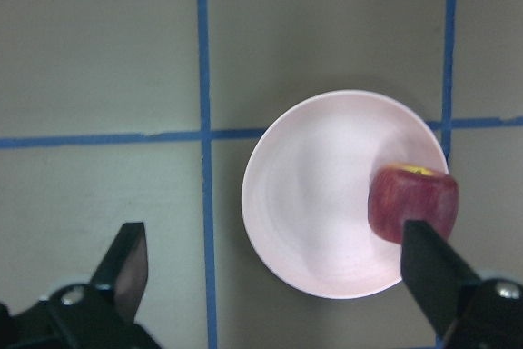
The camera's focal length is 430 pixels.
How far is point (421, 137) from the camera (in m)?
0.40
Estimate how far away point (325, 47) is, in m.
0.41
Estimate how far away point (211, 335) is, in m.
0.44
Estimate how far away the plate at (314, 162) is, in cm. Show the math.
Actual size ≈ 19.9 cm
Edges: (295, 287), (379, 94)
Size in pixels = √((379 - 295)² + (287 - 94)²) = 210 px
Distance = focal length × actual size / size in pixels = 430 × 19.9 / 210 = 40.7 cm
